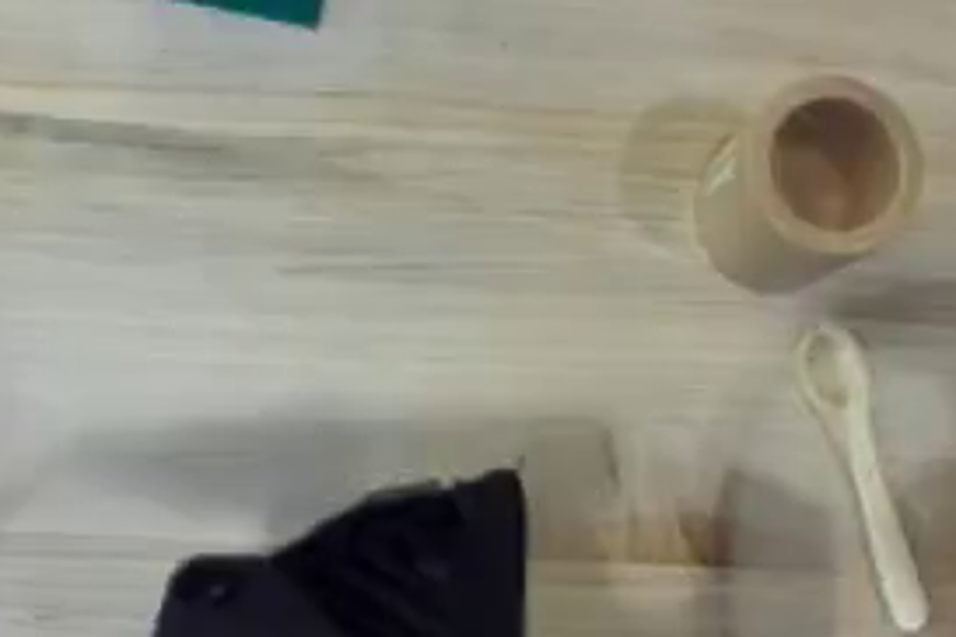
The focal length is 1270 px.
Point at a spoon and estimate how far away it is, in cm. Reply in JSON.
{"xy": [863, 474], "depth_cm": 44.8}
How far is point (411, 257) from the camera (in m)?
0.434
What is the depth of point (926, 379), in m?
0.458
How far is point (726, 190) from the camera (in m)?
0.420
